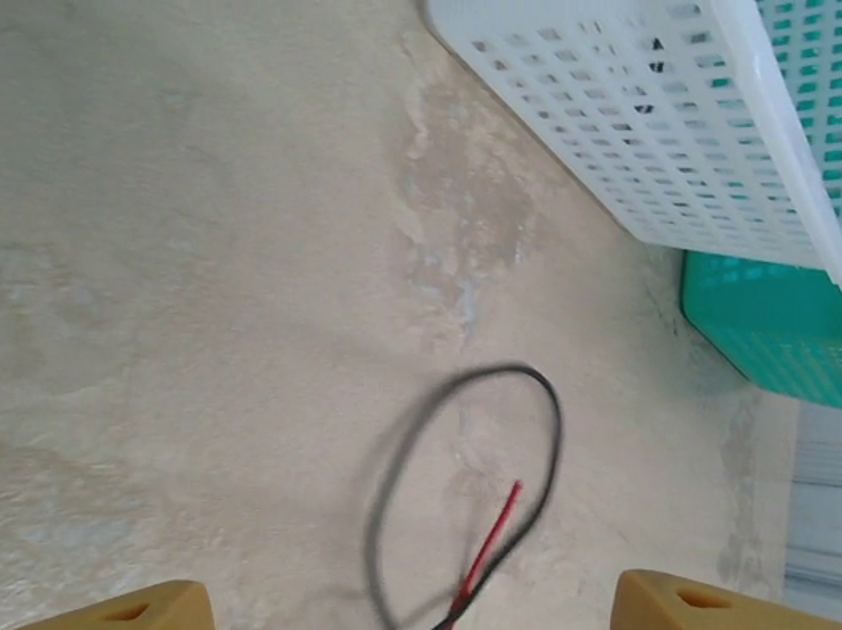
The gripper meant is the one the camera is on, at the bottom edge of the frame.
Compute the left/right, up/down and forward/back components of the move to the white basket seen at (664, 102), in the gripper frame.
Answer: 8.2 cm to the right / 6.5 cm up / 14.7 cm forward
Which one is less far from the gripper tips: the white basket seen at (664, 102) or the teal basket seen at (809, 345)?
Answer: white basket
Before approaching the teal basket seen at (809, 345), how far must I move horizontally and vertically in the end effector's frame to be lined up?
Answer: 22.9 cm to the right / 6.5 cm down
